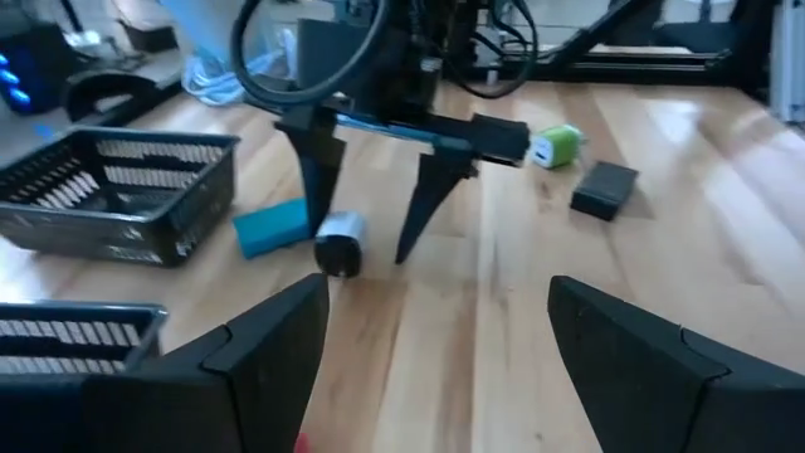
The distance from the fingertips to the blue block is 8.3 in.
